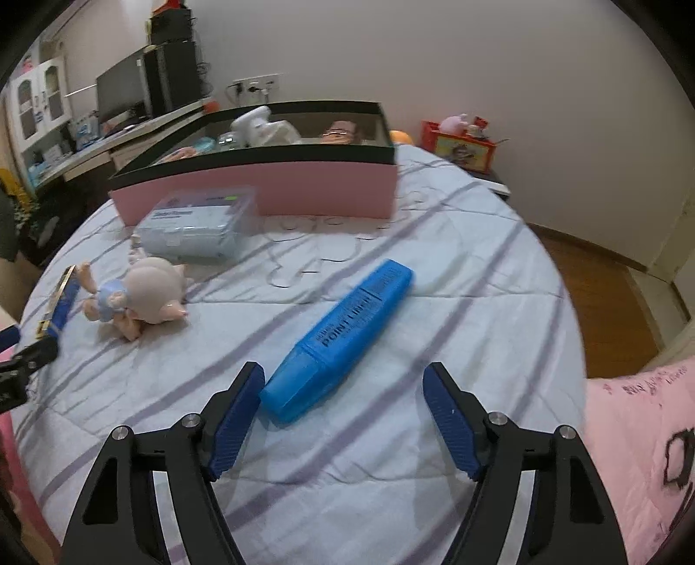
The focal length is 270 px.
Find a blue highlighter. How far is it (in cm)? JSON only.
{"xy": [324, 356], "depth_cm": 10.7}
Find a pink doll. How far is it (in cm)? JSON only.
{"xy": [150, 293], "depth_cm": 12.0}
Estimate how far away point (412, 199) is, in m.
0.22
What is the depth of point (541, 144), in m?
0.99
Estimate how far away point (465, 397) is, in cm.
8.0
